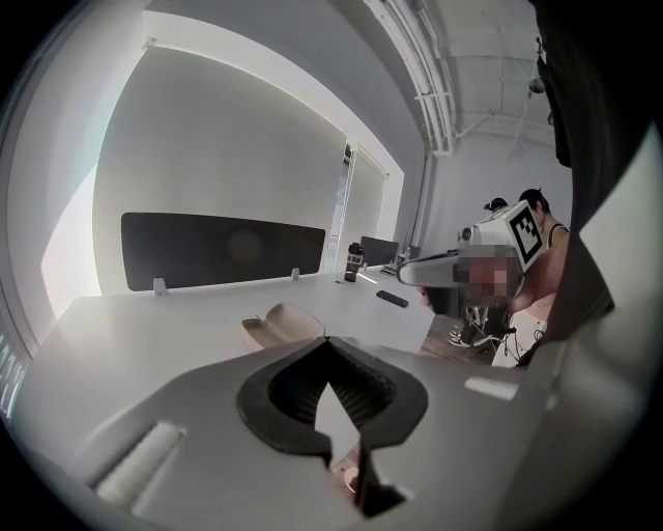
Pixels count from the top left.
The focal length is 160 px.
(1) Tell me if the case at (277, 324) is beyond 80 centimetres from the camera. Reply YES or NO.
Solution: NO
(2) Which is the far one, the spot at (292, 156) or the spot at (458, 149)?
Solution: The spot at (458, 149)
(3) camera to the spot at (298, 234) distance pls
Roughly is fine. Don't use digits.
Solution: Sixty-eight centimetres
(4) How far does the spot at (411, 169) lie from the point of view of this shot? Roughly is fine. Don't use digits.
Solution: One hundred eighty-four centimetres
